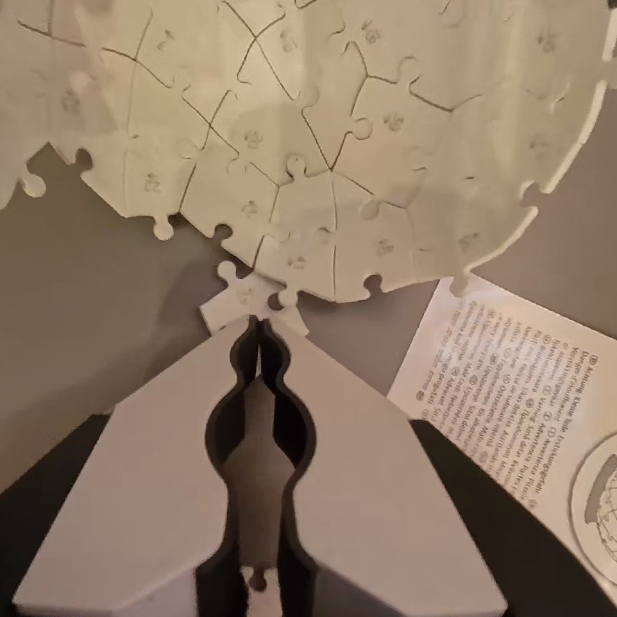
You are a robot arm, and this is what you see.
(1) camera to point (419, 275) distance pls
Solution: about 14.2 cm
(2) Please tell me whether point (253, 248) or point (318, 611) is farther from the camera.
Solution: point (253, 248)
(3) Give me the direct distance from point (253, 248) to point (318, 611).
Solution: about 10.8 cm
(4) If you measured straight from point (134, 386) to point (323, 430) with a ruler, what would you get?
Solution: about 7.9 cm
